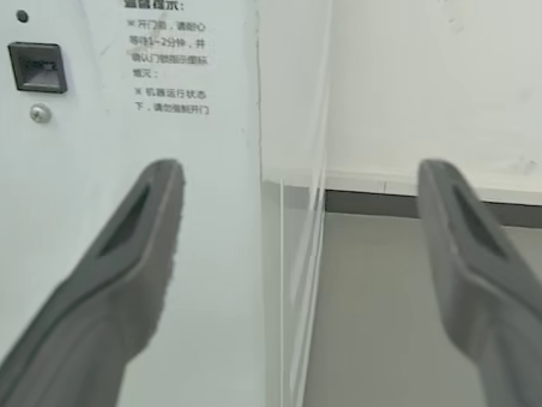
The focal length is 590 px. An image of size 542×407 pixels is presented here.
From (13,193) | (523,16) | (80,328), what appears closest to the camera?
(80,328)

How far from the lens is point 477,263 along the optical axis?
86 millimetres

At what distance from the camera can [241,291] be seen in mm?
281

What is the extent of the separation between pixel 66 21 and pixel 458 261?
20.5 centimetres

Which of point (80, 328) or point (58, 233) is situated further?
point (58, 233)

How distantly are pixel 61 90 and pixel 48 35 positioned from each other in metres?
0.024

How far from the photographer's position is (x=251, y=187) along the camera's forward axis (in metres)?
0.248

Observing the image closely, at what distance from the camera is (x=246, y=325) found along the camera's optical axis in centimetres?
29.3

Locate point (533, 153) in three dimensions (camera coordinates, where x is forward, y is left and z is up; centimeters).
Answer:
(86.0, -39.1, 7.5)

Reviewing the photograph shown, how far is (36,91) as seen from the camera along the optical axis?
257 mm

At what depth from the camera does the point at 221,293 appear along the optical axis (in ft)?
0.931

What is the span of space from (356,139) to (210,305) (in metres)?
0.659

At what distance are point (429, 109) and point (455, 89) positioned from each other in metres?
0.048

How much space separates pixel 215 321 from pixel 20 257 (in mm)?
114

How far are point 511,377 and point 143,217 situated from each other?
0.058 metres

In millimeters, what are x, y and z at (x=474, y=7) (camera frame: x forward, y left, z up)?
(769, -277, 266)

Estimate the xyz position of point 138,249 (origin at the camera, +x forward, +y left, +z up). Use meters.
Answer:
(0.089, 0.020, -0.007)

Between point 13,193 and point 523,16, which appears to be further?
point 523,16

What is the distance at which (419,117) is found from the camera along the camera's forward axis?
869 millimetres

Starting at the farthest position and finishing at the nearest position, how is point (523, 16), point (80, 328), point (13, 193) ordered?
point (523, 16) → point (13, 193) → point (80, 328)

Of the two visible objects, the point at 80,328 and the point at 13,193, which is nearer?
the point at 80,328

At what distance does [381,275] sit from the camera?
85.4 cm

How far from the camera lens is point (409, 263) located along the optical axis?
34.31 inches
